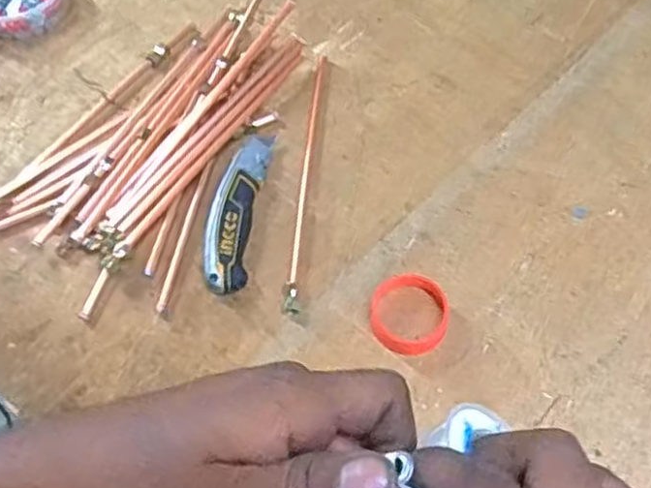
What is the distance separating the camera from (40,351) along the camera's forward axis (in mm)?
621

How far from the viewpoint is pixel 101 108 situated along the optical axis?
74.0 cm

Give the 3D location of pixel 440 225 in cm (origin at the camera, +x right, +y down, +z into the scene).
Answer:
(10.9, -1.8, 65.1)

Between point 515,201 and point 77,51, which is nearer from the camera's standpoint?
point 515,201

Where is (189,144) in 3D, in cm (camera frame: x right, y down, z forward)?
(-13.1, -9.6, 69.3)

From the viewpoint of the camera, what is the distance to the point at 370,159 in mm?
695

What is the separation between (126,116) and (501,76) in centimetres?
38.9

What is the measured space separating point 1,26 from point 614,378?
0.727 metres

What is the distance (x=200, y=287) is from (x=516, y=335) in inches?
11.19

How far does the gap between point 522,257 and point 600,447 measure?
0.591 feet

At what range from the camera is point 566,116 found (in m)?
0.700

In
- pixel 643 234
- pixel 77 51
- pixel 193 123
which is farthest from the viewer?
pixel 77 51

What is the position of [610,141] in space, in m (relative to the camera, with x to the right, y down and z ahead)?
(0.289, -0.104, 0.682)

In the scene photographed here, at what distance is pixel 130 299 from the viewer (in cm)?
63.5

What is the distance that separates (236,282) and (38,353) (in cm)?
17.7

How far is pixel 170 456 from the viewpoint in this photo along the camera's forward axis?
9.21 inches

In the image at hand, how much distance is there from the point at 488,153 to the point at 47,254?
42.7cm

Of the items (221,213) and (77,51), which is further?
(77,51)

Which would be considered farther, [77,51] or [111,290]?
[77,51]

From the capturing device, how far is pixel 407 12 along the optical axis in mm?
790

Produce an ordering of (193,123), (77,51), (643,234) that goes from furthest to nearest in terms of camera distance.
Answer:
(77,51)
(193,123)
(643,234)

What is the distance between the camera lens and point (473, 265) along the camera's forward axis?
2.056 ft

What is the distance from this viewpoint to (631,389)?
558 millimetres
